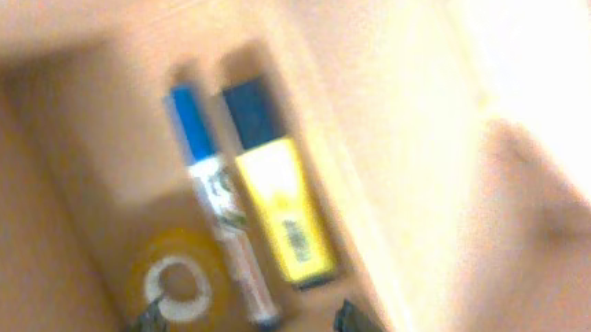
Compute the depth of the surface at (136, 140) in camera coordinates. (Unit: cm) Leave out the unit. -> 22.8
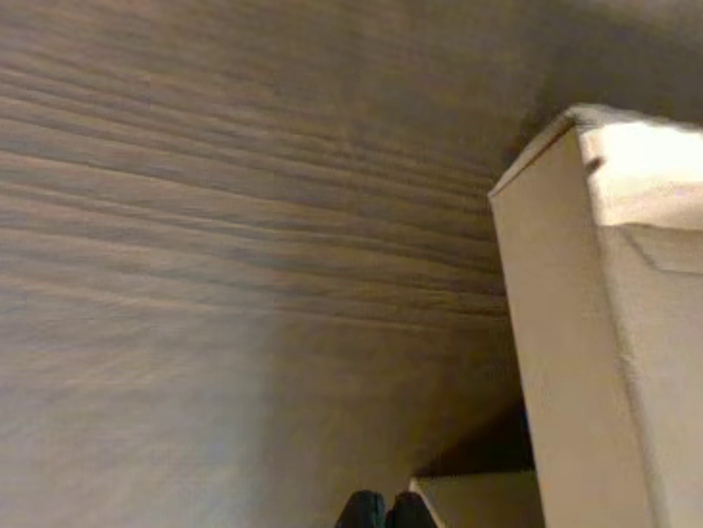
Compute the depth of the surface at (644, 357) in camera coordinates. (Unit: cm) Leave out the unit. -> 17.3
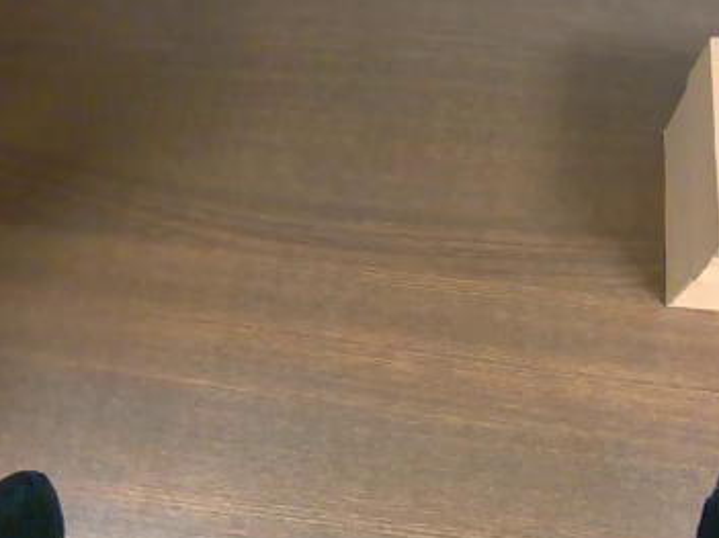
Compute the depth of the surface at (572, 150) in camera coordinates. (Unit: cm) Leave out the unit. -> 47.1
